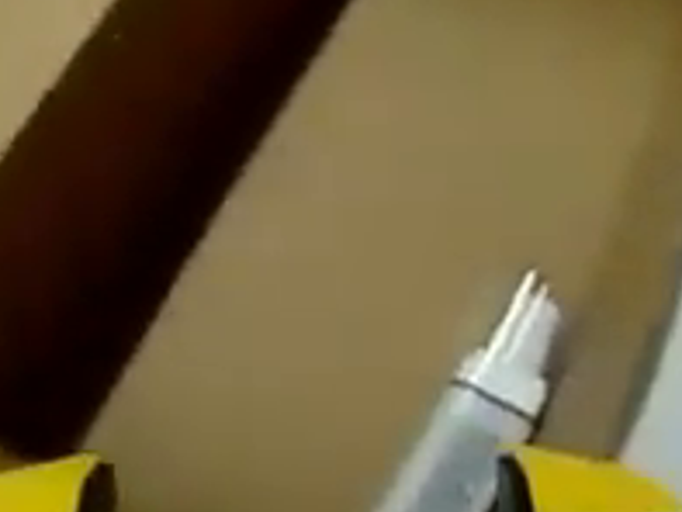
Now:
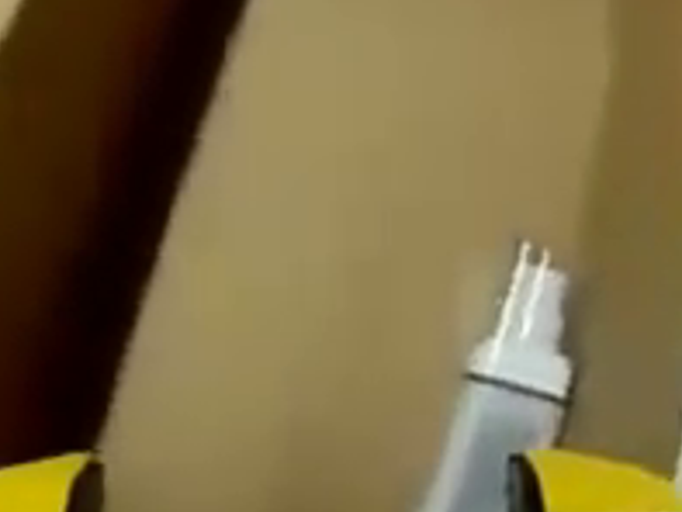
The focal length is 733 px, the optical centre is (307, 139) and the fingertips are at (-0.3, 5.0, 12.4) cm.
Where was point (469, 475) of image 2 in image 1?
[436, 473]
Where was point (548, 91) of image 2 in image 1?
[582, 149]
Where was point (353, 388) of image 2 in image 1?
[352, 380]
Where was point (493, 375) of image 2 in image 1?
[477, 385]
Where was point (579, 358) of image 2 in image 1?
[555, 384]
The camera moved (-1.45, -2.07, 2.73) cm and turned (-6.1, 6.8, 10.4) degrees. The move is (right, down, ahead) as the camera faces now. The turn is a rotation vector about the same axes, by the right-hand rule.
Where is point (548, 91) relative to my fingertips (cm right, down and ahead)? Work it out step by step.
Same point in image 1: (582, 149)
Lens distortion: noticeable, but triangulation still works here
Corrected for the turn = (582, 149) rotated by (6.1, -6.8, -10.4) degrees = (479, 31)
Parallax in x = 479 - 548 = -69 px
Pixels from centre = 479 - 307 = 172 px
Depth = (focal length * move right - pixels from centre * move ahead) / parallax = (733 * (-1.45) - 172 * 2.73) / (-69) = (-1062.85 - 469.56) / (-69) = -1532.41 / (-69) = 22.2 cm
Right of the camera ≈ 7.6 cm
Down from the camera ≈ -1.5 cm
From the fingertips = (right, down, depth) - fingertips = (7.6, -1.5, 22.2) - (-0.3, 5.0, 12.4) = (7.9, -6.5, 9.8) cm
Between the fingers? no
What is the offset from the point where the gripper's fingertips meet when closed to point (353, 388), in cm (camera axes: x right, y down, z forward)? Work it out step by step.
Same point in image 1: (352, 380)
Lens distortion: small
Corrected for the turn = (352, 380) rotated by (6.1, -6.8, -10.4) degrees = (300, 292)
Parallax in y = 292 - 388 = -96 px
Pixels from centre = 292 - 139 = 153 px
Depth = (focal length * move down - pixels from centre * move ahead) / parallax = (733 * (-2.07) - 153 * 2.73) / (-96) = (-1517.31 - 417.69) / (-96) = -1935 / (-96) = 20.2 cm
Right of the camera ≈ 1.3 cm
Down from the camera ≈ 7.2 cm
From the fingertips = (right, down, depth) - fingertips = (1.3, 7.2, 20.2) - (-0.3, 5.0, 12.4) = (1.6, 2.2, 7.8) cm
Between the fingers? no
